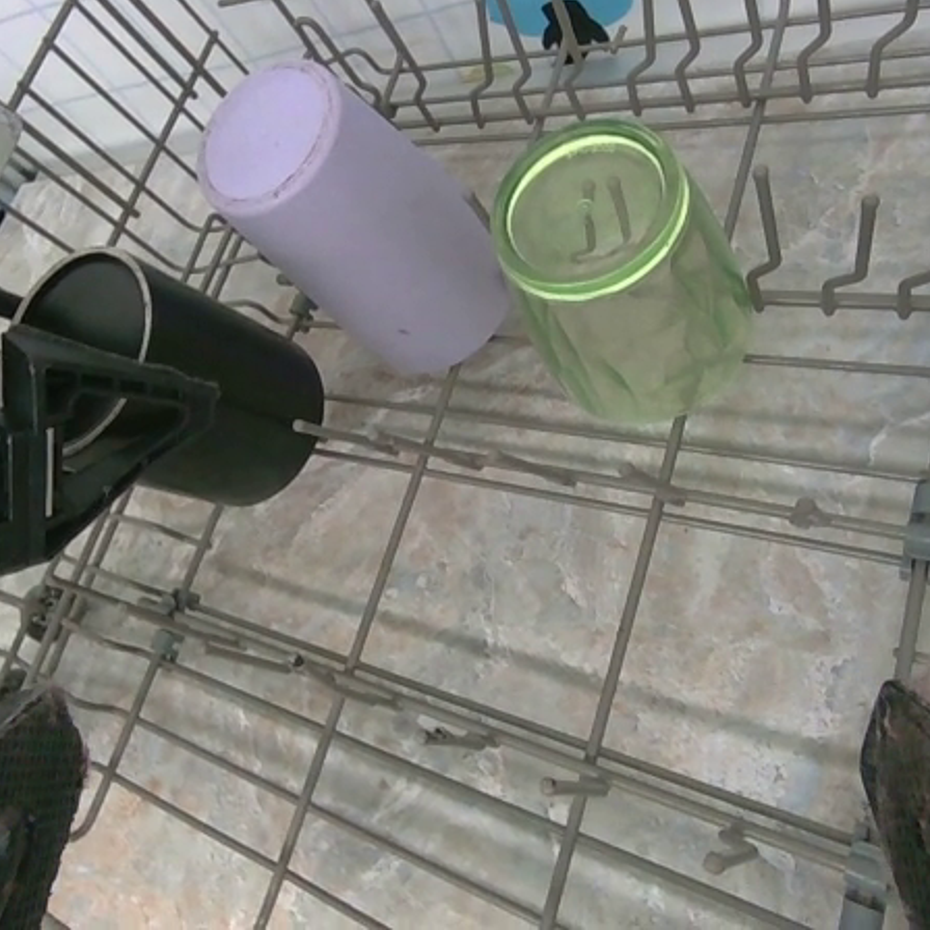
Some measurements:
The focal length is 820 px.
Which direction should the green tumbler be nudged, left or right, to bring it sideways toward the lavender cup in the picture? Left.
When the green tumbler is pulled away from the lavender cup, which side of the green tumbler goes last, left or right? Left.
